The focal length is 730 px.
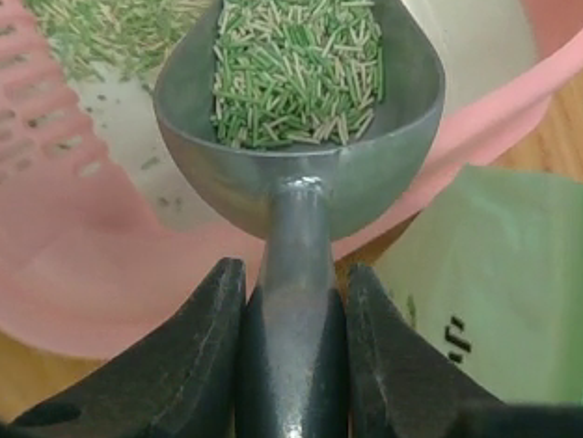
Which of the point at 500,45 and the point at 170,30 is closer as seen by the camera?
the point at 170,30

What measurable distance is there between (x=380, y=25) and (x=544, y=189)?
0.092m

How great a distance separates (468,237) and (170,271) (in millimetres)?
108

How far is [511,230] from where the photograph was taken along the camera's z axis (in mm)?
202

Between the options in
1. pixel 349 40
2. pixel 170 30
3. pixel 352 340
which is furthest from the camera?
pixel 170 30

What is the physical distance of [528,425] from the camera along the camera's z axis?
3.6cm

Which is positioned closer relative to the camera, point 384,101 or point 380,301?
point 380,301

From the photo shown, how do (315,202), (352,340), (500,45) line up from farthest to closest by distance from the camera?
(500,45)
(315,202)
(352,340)

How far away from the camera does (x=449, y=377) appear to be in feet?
0.289

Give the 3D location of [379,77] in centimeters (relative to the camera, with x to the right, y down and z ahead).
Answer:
(2.8, -4.5, 23.0)

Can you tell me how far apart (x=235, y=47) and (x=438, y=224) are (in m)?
0.091

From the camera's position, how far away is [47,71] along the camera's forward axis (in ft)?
0.914

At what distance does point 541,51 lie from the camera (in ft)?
1.342

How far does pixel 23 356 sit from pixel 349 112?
200 mm

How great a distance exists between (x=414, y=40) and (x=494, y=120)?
100mm

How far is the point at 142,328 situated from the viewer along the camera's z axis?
0.264 metres

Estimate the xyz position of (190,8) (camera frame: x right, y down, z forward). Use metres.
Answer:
(-0.056, -0.118, 0.402)

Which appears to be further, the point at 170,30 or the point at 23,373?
the point at 170,30

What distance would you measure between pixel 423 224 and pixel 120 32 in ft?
0.679

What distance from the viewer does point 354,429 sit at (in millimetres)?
102

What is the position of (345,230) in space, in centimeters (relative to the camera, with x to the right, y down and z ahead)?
(1.4, 0.3, 18.2)

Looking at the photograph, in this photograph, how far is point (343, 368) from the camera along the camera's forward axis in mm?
119

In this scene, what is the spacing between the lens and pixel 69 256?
0.255 m
